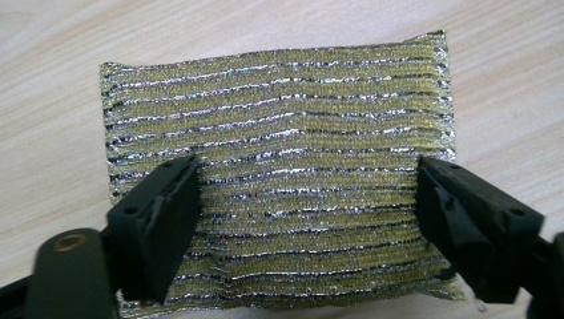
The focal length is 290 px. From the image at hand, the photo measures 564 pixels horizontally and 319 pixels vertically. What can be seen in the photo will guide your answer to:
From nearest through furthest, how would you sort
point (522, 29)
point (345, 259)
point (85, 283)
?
point (85, 283), point (345, 259), point (522, 29)

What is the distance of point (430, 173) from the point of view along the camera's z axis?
0.084m

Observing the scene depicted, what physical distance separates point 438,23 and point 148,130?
0.123 metres

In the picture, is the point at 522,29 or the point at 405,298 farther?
the point at 522,29

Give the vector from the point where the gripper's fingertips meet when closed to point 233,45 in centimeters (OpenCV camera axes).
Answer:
(-3.0, -5.6, 0.9)

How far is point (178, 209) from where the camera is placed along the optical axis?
7.9 cm

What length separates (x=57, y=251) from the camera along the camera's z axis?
0.191ft

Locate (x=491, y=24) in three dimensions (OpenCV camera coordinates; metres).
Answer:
(0.086, -0.056, 0.118)

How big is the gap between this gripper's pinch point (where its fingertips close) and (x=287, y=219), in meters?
0.026

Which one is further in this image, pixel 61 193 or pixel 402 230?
pixel 61 193

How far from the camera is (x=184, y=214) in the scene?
83 millimetres

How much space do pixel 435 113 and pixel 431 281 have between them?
0.055m

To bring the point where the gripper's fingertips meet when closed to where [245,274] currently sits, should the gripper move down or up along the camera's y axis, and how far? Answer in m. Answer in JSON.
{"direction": "down", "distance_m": 0.029}

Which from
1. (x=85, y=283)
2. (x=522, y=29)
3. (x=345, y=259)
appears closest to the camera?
(x=85, y=283)

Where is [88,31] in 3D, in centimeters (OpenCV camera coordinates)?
(-8.7, -5.8, 12.8)

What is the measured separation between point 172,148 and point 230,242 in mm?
38

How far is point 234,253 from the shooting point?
9.3cm

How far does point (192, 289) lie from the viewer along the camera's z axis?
96mm

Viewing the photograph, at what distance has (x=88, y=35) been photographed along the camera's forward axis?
12.8 cm

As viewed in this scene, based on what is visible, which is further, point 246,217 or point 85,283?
point 246,217

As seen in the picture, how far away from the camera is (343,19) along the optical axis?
4.81 inches

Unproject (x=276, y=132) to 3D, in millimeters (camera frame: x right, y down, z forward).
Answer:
(-2, -9, 95)

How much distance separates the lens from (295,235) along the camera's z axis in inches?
3.61

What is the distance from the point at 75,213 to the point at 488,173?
169 mm

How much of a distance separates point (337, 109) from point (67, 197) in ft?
0.383

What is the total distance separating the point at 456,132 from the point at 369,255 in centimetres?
6.2

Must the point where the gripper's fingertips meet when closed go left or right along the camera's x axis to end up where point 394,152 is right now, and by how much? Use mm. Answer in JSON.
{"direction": "right", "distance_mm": 27}
